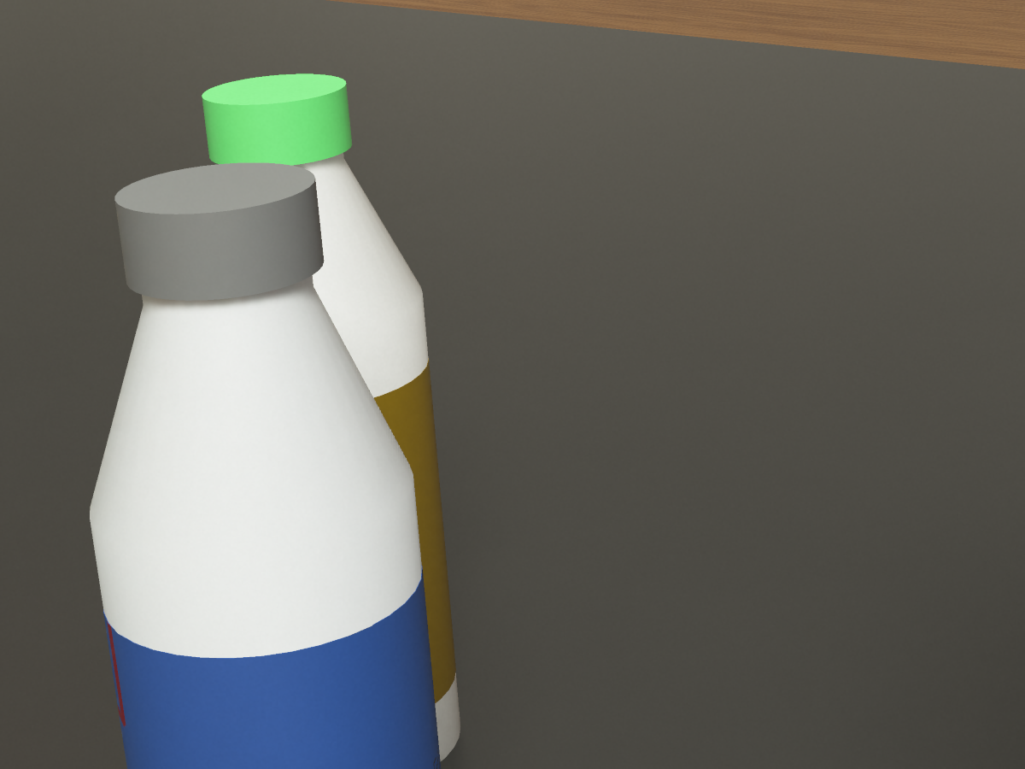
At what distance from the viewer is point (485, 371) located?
0.71 m

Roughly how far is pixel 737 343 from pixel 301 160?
1.077 feet

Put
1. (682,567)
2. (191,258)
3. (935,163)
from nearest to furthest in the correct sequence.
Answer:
(191,258) → (682,567) → (935,163)

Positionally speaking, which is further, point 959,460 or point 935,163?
point 935,163

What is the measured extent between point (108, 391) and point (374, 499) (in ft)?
1.39

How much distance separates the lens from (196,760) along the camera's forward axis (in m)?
0.31

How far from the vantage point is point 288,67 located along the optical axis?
4.151ft

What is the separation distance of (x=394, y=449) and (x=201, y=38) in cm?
111.8

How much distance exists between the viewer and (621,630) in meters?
0.52

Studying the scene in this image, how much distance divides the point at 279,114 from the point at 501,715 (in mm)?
156

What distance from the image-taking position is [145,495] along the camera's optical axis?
302mm

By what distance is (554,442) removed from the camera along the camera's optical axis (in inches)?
25.19

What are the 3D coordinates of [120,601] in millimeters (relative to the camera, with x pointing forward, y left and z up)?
(310, 60, -33)

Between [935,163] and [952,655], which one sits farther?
[935,163]

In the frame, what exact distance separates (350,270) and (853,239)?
17.56 inches

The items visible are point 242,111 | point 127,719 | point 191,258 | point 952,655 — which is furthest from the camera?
point 952,655

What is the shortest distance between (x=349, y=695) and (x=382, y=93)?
2.916 ft

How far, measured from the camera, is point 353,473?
30.5cm

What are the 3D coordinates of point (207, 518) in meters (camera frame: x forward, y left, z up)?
(0.298, 0.045, -0.020)

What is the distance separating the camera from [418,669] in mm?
323

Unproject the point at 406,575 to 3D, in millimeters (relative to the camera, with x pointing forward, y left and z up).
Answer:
(316, 17, -30)

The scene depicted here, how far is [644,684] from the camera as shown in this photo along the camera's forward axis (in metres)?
0.49

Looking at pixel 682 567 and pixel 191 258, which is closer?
pixel 191 258
